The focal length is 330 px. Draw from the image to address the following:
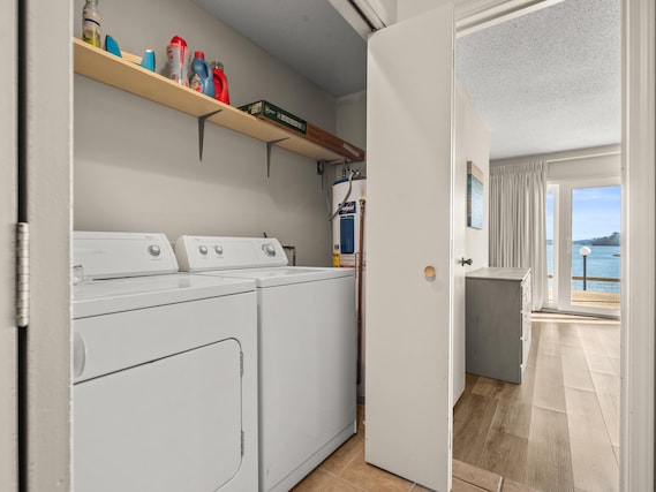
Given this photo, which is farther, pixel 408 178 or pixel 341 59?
pixel 341 59

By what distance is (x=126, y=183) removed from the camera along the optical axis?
159cm

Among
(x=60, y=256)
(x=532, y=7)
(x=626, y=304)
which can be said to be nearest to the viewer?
(x=60, y=256)

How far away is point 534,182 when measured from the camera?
5.08 meters

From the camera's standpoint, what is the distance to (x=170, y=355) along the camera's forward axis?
945 mm

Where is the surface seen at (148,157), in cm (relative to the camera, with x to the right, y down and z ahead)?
(-92, -46, 167)

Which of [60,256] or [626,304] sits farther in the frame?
[626,304]

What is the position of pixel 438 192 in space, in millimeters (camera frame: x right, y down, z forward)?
(470, -225, 1394)

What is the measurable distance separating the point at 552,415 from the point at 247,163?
8.31ft

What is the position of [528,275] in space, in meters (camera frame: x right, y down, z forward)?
(1.82, 0.27, 2.99)

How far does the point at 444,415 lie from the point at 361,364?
33.6 inches

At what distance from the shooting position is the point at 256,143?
224 centimetres

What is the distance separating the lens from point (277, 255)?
2118mm

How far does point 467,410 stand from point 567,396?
796 mm

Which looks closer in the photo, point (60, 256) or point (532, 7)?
point (60, 256)

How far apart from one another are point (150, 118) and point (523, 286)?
282 centimetres

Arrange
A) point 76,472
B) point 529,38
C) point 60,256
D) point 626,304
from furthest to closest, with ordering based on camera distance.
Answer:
point 529,38 → point 626,304 → point 76,472 → point 60,256

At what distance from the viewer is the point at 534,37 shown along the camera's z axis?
7.46 ft

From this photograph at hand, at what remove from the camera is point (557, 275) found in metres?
5.08

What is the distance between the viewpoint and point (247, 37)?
85.5 inches

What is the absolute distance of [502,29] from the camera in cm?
220

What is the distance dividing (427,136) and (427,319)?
791 millimetres

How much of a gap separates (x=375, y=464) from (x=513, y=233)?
15.6ft
